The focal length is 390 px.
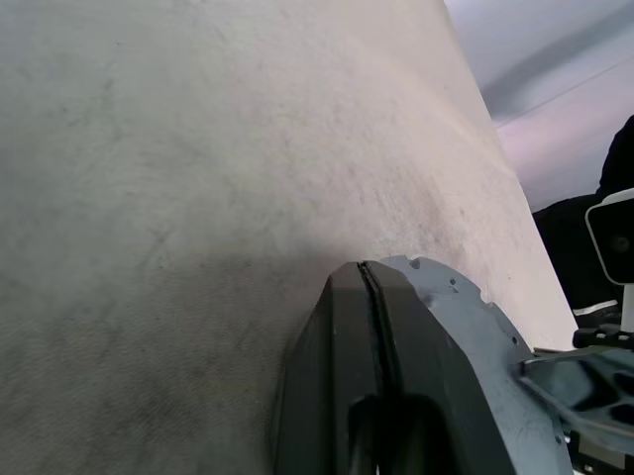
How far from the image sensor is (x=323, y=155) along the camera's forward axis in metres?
0.151

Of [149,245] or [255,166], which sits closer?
[149,245]

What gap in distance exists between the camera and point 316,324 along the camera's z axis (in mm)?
74

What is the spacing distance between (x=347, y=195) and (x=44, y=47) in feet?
0.337

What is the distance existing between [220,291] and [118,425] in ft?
0.112

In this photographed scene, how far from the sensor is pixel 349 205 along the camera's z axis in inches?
5.98

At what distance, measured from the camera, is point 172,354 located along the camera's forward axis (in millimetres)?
79

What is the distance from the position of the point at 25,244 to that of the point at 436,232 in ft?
0.601

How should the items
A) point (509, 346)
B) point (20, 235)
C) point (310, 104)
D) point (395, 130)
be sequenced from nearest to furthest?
point (20, 235) → point (509, 346) → point (310, 104) → point (395, 130)

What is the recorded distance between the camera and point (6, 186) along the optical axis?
6.9 cm

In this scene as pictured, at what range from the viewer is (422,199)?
211 millimetres

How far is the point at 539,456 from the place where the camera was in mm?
106

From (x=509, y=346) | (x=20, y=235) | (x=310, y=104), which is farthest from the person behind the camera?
(x=310, y=104)

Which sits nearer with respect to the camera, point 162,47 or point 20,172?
point 20,172

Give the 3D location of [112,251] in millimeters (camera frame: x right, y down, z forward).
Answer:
(-41, 3, 78)

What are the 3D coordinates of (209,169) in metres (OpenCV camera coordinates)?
(-0.029, -0.019, 0.105)

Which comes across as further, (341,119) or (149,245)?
(341,119)

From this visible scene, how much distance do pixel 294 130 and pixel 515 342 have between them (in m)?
0.104

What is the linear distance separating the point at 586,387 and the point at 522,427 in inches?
0.95

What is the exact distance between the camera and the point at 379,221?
0.167 meters

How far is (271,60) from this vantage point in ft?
0.487

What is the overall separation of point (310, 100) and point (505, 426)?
131 mm

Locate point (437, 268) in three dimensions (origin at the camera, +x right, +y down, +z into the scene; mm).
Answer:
(40, 10, 131)
